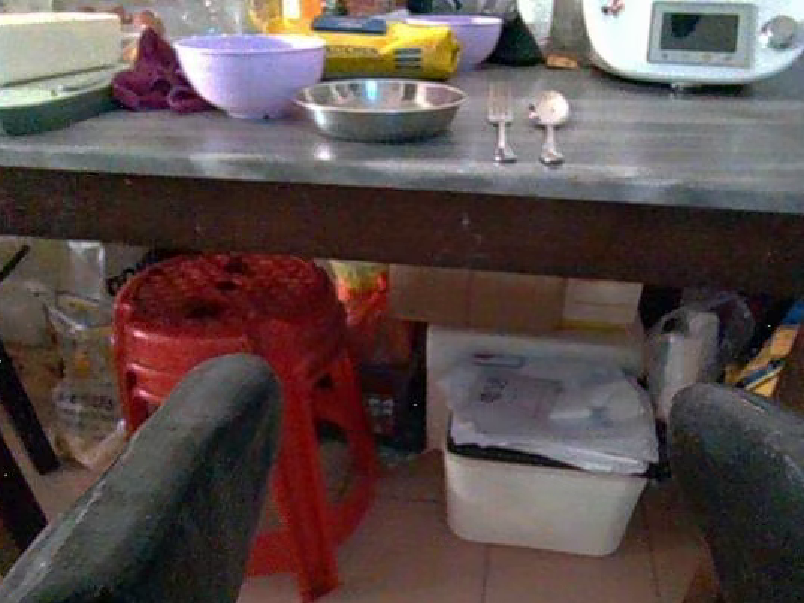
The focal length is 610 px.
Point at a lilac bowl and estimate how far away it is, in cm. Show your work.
Location: (248, 75)
Edge pixels: (187, 76), (320, 76)
Apparent size = 320 - 187 = 133 px
True size ≈ 12.1 cm
Depth = focal length × true size / apparent size = 610 × 12.1 / 133 = 55.5 cm
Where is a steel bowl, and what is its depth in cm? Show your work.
Location: (348, 115)
Edge pixels: (305, 110), (456, 110)
Apparent size = 456 - 305 = 151 px
True size ≈ 12.6 cm
Depth = focal length × true size / apparent size = 610 × 12.6 / 151 = 50.9 cm
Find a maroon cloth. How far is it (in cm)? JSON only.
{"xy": [156, 82], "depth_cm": 62.3}
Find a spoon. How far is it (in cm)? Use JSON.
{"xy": [550, 111], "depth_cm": 57.8}
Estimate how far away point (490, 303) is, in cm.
104.9
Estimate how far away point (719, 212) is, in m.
0.462
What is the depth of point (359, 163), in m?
0.468
